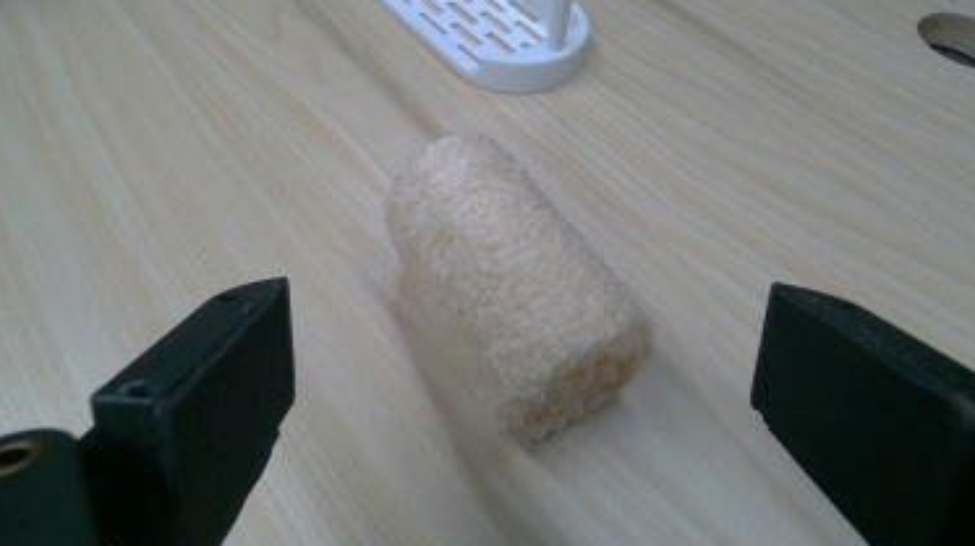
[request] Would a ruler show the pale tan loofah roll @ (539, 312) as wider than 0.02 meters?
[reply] yes
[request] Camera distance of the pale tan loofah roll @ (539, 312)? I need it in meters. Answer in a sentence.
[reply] In this image, the depth of the pale tan loofah roll @ (539, 312) is roughly 0.136 meters.
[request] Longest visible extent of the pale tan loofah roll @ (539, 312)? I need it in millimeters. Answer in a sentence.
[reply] The longest measurement of the pale tan loofah roll @ (539, 312) is around 88 millimeters.
